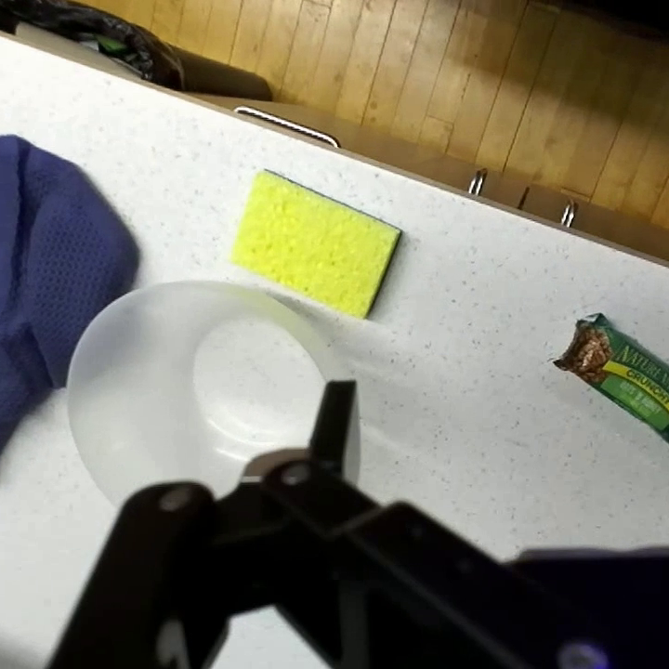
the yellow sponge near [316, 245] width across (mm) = 74
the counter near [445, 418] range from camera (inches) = 20.6
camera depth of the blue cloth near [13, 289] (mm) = 512
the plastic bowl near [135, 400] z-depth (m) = 0.526
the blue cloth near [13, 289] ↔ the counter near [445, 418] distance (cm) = 33.9
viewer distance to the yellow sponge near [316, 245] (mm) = 490
